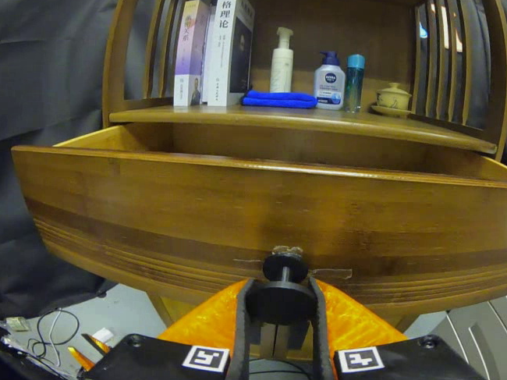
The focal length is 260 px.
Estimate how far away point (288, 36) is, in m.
0.452
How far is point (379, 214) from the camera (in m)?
0.132
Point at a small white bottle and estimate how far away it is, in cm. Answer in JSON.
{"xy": [330, 83], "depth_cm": 46.8}
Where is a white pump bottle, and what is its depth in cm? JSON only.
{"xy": [282, 62], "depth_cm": 46.5}
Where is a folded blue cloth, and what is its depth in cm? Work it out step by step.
Position in the image: (279, 99)
Endpoints: (241, 98), (317, 101)
Size in pixels = sqrt((317 - 241)^2 + (101 - 98)^2) = 76 px
Physical size: about 13.8 cm
Distance from the camera = focal length * physical size / size in pixels = 260 * 13.8 / 76 = 47.2 cm
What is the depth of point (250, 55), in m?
0.547
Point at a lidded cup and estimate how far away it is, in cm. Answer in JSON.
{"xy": [393, 97], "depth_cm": 48.1}
